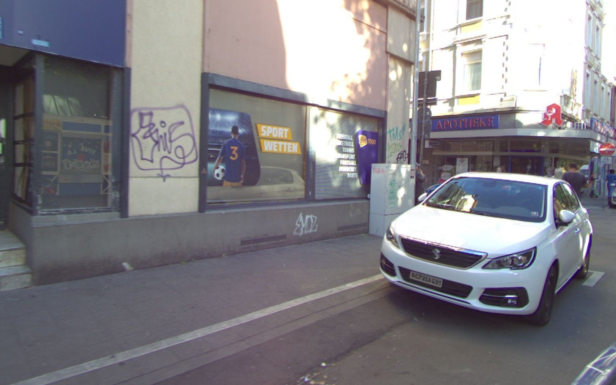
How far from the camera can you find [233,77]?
5787mm

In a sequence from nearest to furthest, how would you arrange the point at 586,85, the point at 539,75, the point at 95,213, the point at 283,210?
the point at 95,213
the point at 283,210
the point at 539,75
the point at 586,85

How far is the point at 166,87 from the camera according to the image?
5.10 metres

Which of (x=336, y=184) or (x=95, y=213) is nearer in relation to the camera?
(x=95, y=213)

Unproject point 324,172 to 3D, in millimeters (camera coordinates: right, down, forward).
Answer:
(312, -383, 7661)

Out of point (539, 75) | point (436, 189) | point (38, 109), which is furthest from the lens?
point (539, 75)

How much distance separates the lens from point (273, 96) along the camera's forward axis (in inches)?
257

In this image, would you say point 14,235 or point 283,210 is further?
point 283,210

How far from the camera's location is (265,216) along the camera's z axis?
6.37 m

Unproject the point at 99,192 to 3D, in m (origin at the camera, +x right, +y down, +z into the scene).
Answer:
(-2.66, 0.01, 4.84)

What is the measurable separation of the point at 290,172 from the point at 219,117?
1719mm

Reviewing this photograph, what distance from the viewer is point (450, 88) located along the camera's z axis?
21691 mm

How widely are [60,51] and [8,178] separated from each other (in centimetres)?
200

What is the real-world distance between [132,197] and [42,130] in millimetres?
1251

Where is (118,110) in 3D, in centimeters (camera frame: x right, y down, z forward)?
(-233, -97, 465)

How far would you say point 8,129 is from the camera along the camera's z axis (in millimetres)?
4938

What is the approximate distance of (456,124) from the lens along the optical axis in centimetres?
1957

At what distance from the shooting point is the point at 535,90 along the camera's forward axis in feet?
62.5

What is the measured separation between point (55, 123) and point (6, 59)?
4.53 ft

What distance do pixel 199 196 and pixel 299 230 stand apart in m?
2.07

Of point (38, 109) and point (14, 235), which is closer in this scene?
point (38, 109)

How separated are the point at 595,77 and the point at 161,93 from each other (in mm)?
28901

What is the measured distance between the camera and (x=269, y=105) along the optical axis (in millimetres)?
6479
